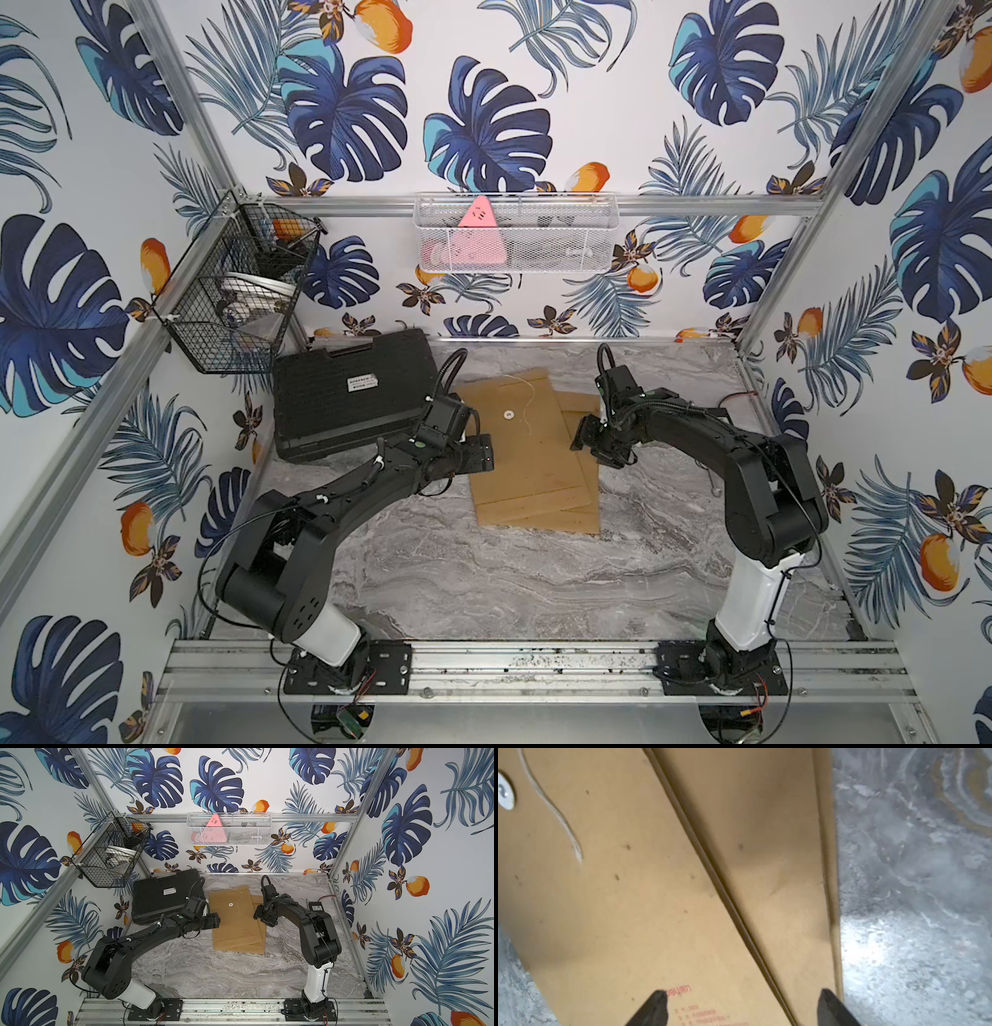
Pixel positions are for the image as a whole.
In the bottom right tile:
[INFO] fingers-to-white round button @ (503, 791) vertical offset, tool frame: 5.7 centimeters up
[INFO] the white round button @ (503, 791) lateral displacement relative to the gripper: 17.6 centimeters to the left
[INFO] fingertip approach offset of the white round button @ (503, 791): 11.4 centimeters
